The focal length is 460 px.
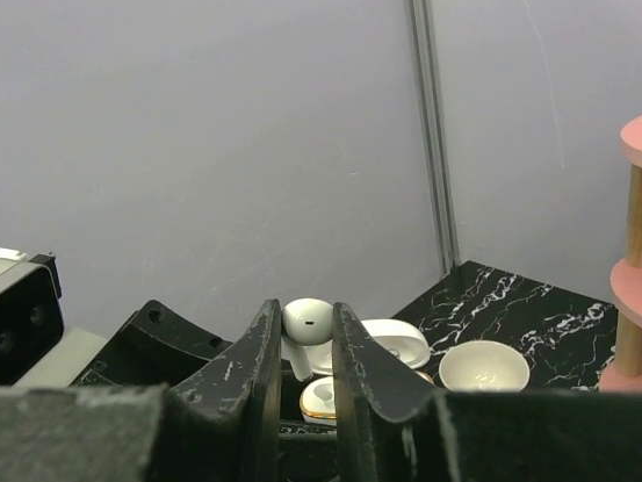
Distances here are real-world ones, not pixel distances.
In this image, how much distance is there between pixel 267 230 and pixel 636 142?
0.471 m

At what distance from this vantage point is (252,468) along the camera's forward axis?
7.1 centimetres

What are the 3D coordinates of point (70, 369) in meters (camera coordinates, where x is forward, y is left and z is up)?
(0.196, 0.111, -0.057)

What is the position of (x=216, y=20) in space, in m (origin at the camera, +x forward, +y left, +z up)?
(0.583, 0.134, 0.282)

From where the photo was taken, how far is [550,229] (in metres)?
0.778

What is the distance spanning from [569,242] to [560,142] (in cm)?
17.4

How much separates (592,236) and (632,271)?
0.233 metres

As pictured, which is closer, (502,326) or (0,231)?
(0,231)

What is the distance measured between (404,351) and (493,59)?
671 millimetres

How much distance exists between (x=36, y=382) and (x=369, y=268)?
0.696 meters

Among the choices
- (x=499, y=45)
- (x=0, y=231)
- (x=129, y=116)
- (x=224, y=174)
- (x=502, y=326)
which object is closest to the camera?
(x=0, y=231)

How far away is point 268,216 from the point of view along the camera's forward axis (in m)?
0.695

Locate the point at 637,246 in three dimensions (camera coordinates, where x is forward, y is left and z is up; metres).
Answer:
(0.507, -0.353, -0.007)

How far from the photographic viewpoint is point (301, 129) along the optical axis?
2.278 feet

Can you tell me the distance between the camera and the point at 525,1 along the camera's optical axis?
2.106 ft

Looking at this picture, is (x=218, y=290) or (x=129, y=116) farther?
(x=218, y=290)

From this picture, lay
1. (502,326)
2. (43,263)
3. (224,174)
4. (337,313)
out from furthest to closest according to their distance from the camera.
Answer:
(502,326) > (224,174) > (43,263) > (337,313)

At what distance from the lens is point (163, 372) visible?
0.689ft

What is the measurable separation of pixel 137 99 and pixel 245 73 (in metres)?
0.151

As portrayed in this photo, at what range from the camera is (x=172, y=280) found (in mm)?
625

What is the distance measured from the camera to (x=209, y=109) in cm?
60.3

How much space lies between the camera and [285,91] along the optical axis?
66.4cm

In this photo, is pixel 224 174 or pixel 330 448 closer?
pixel 330 448
